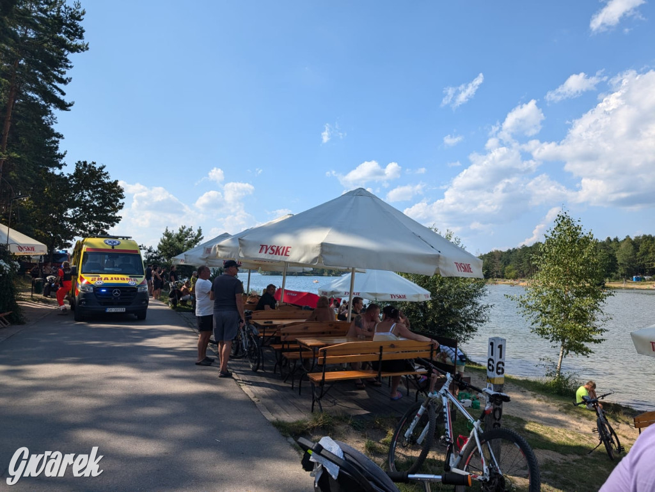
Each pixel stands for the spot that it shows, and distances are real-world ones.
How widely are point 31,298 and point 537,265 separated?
21976 millimetres

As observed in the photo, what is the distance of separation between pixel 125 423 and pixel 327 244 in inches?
122

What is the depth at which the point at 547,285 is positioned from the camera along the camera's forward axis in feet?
61.3

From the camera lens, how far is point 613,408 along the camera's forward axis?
12.6 meters

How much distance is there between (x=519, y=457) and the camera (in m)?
3.17

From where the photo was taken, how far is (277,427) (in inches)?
200

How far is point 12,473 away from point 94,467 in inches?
24.6

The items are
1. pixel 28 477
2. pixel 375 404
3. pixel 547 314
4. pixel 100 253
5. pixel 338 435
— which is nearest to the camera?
pixel 28 477

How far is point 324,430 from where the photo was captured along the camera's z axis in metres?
5.10

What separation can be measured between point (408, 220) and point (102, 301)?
388 inches

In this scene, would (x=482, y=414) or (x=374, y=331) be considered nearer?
(x=482, y=414)

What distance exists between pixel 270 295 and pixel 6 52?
2338cm

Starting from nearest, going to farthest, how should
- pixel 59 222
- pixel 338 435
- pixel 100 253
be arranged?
pixel 338 435 → pixel 100 253 → pixel 59 222

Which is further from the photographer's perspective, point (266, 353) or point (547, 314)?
point (547, 314)

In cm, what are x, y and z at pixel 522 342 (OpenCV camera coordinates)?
(1312, 648, 2991)

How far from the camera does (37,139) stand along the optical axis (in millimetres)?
30484

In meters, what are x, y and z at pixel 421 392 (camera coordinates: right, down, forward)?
(1.49, 2.33, 7.05)

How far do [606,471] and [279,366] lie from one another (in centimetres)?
497

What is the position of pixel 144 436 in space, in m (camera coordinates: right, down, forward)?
(-1.89, 1.98, 4.60)

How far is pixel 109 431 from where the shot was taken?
468 cm

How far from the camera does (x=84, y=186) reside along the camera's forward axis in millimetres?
30719

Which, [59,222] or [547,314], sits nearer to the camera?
[547,314]

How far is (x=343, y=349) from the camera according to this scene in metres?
5.80
